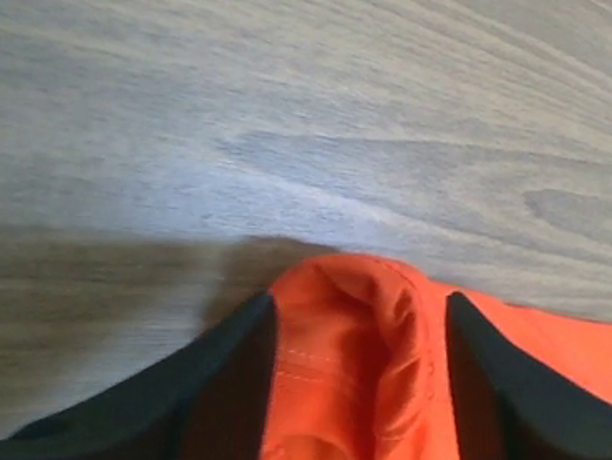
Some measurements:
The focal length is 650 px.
distance camera to point (382,7) (cm)	19
distance camera to point (385,296) (cm)	17
distance camera to point (75,381) (cm)	15
distance camera to point (582,371) (cm)	26
distance camera to point (324,324) (cm)	17
